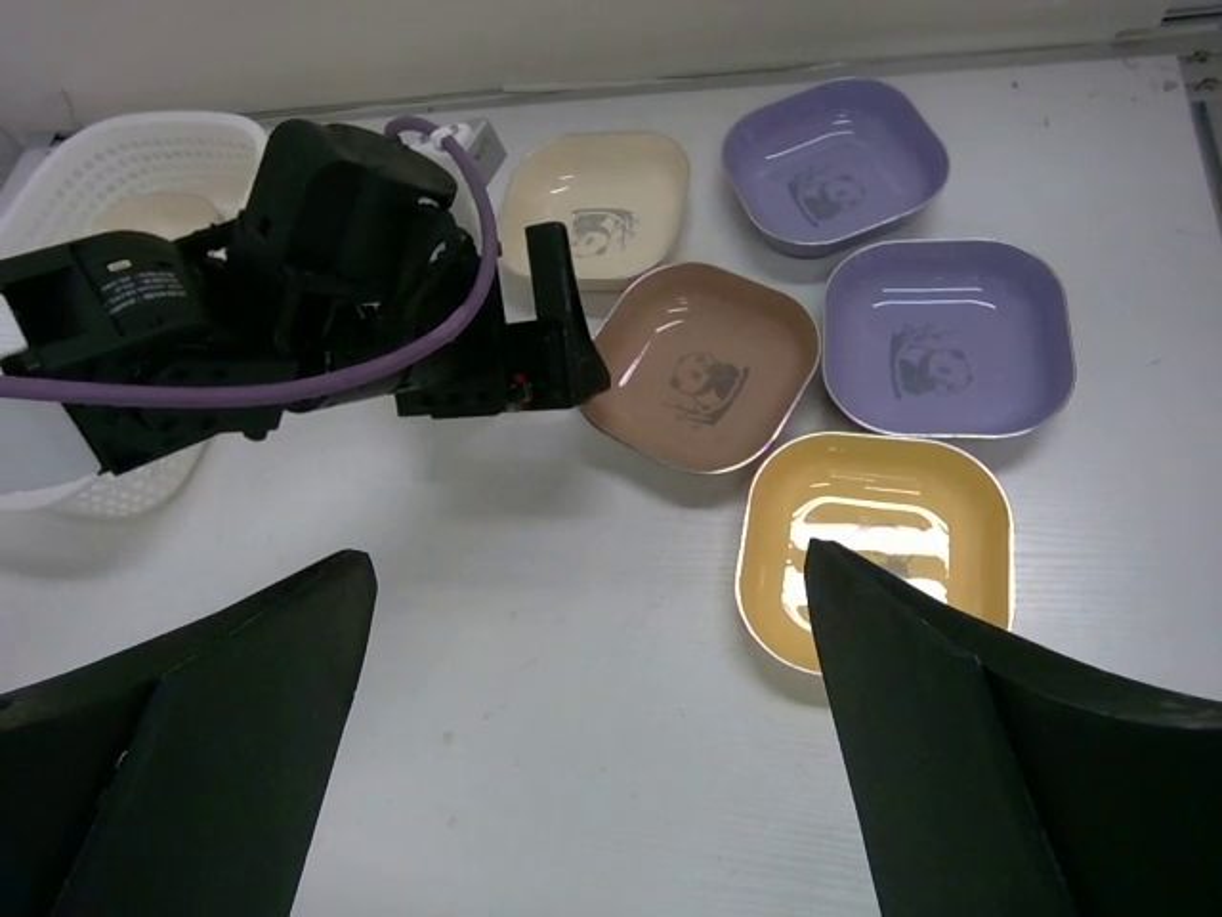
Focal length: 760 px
(1) Could you tell me whether the brown plate @ (711, 354) would fit into a gap 0.057 m wide? (yes/no)
Solution: no
(2) How far does the beige plate @ (613, 186) sit from the brown plate @ (711, 354)? (in m) Number only.
Solution: 0.184
